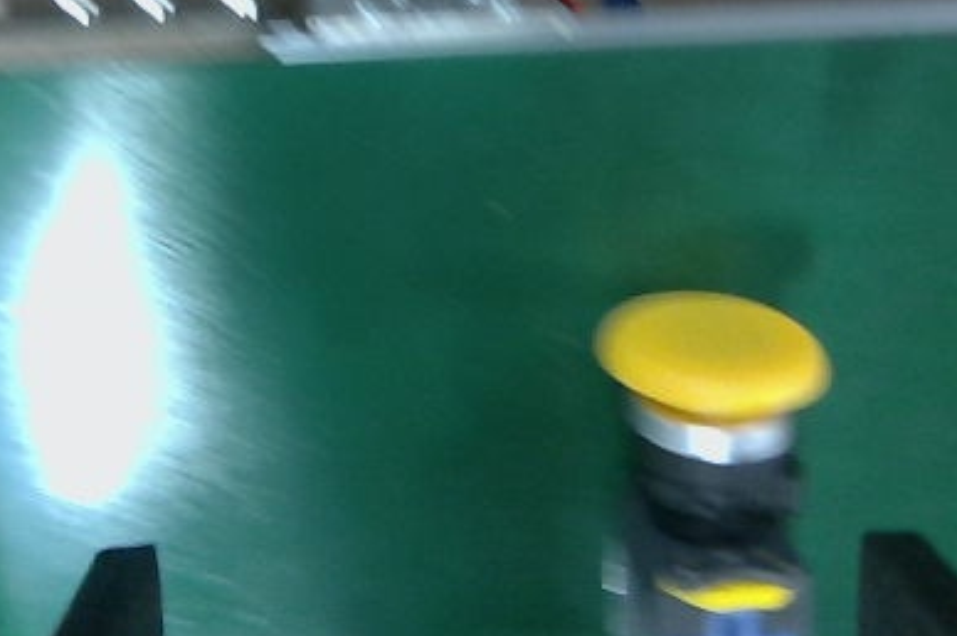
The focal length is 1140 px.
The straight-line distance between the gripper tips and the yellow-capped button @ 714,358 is 3 inches.
